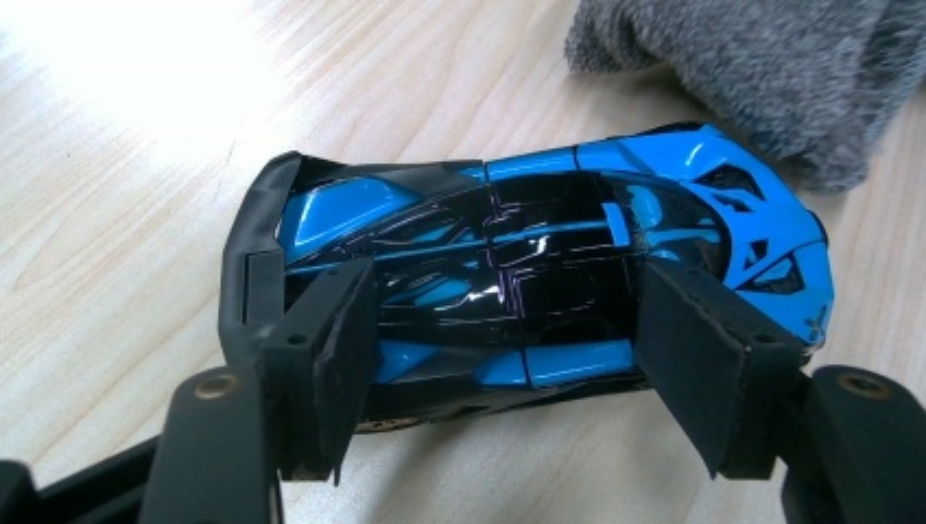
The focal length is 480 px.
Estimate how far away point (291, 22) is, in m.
0.194
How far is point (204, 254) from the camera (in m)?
0.148
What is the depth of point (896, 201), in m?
0.151
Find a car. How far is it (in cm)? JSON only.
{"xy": [509, 243], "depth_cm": 11.2}
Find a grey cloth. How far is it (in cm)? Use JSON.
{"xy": [804, 68], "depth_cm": 13.2}
